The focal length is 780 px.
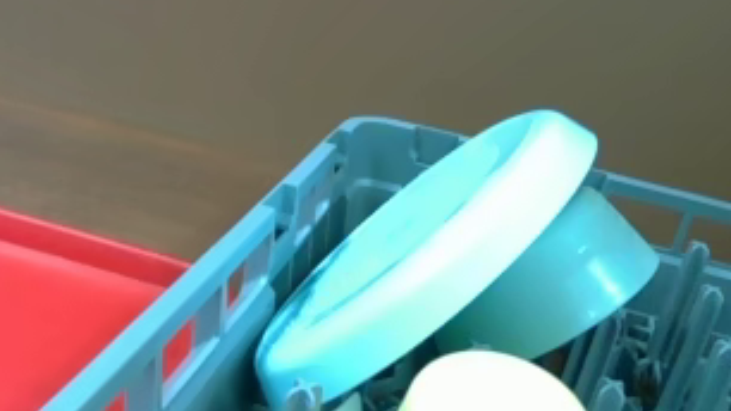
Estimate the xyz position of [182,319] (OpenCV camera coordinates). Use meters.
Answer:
(-0.064, 0.040, 0.281)

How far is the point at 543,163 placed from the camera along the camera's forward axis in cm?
27.6

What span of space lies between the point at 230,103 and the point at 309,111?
6.8 centimetres

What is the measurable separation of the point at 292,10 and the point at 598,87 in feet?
0.791

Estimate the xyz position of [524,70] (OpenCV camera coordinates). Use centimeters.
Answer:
(12.1, -10.2, 57.7)

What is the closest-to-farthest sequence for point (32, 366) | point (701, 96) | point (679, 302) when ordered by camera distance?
point (32, 366) < point (679, 302) < point (701, 96)

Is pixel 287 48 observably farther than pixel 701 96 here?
Yes

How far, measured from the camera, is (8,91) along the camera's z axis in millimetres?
705

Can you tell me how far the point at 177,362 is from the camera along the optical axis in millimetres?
321

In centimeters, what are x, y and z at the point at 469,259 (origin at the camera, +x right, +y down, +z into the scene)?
(3.6, 1.8, 25.9)

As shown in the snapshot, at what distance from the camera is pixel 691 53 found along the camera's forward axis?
21.27 inches

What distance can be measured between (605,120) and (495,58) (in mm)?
96

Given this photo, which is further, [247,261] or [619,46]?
[619,46]

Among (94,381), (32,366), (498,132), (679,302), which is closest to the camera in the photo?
(94,381)

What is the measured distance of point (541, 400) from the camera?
228 millimetres

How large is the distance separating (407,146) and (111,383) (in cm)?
28.9

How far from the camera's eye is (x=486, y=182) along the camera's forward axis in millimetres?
279

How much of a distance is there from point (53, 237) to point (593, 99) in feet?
1.247

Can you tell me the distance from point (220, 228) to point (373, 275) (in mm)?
265

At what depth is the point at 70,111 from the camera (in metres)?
0.695

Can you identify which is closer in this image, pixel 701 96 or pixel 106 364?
pixel 106 364

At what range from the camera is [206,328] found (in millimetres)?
318

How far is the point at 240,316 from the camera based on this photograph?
34.0cm
